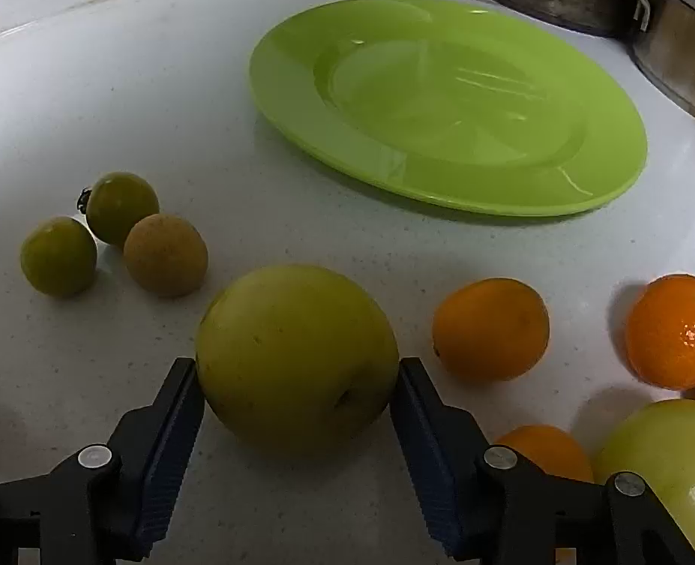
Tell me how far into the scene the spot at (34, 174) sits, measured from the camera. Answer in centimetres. 18.9 centimetres
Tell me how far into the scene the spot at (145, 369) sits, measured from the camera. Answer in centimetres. 13.6 centimetres
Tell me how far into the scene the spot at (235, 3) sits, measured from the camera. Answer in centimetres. 32.4 centimetres
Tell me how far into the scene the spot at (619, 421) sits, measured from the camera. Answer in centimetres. 13.2 centimetres
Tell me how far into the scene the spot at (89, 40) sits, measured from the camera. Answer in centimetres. 28.5 centimetres
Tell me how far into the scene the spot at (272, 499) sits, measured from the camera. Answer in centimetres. 11.6 centimetres
